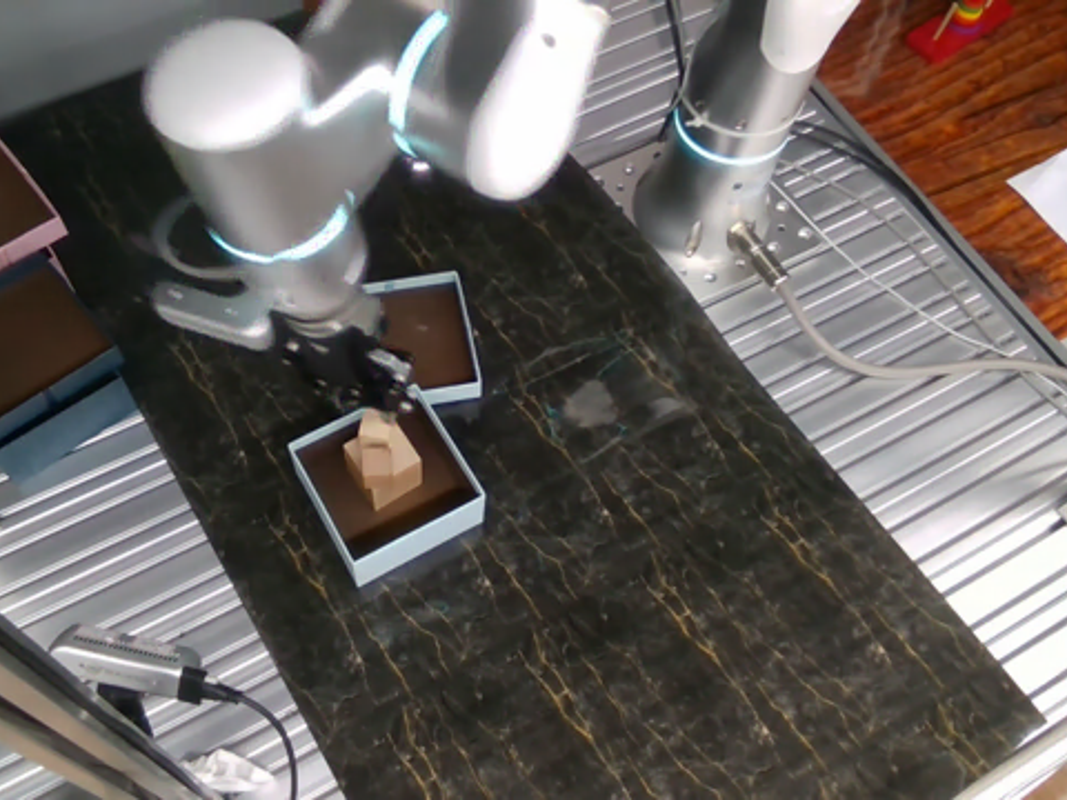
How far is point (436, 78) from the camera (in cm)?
62.3
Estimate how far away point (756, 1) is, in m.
0.902
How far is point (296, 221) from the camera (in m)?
0.661
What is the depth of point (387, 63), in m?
0.623
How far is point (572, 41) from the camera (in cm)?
60.9
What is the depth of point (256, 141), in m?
0.592
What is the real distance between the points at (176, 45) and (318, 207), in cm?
13.6
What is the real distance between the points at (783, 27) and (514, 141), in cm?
42.2
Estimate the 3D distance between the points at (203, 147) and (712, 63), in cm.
59.6
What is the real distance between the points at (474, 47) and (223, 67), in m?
0.150
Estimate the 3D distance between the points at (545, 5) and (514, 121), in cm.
6.8
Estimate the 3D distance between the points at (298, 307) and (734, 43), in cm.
51.0
